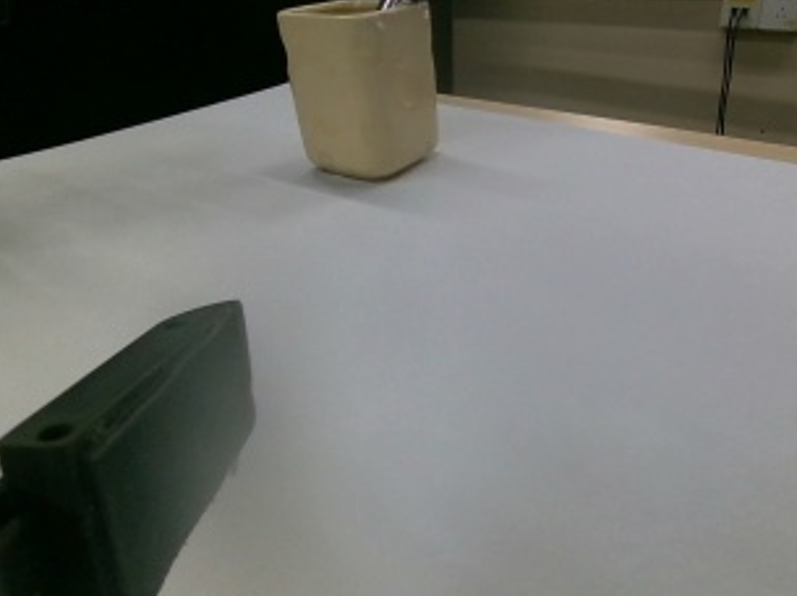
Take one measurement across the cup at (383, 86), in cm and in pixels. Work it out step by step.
True size ≈ 9.7 cm
Edge pixels: (295, 95), (435, 82)
Size in pixels = √((435 - 295)² + (95 - 82)²) = 141 px
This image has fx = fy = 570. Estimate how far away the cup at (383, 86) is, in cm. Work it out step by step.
Depth = focal length · true size / size in pixels = 570 · 9.7 / 141 = 39.2 cm
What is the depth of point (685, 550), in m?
0.156
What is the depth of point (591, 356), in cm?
22.8
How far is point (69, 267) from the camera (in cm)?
31.5
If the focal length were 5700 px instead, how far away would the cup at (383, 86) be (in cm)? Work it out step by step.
Depth = focal length · true size / size in pixels = 5700 · 9.7 / 141 = 392.1 cm
